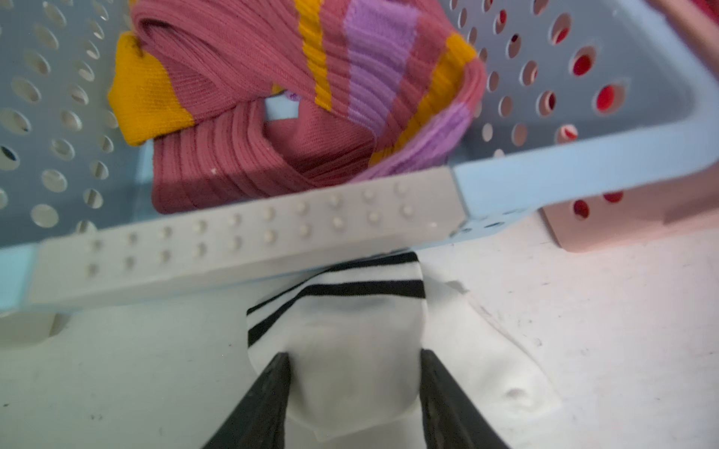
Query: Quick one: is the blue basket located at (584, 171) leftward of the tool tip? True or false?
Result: false
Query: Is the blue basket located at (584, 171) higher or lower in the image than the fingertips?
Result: higher
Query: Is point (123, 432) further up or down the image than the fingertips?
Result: down
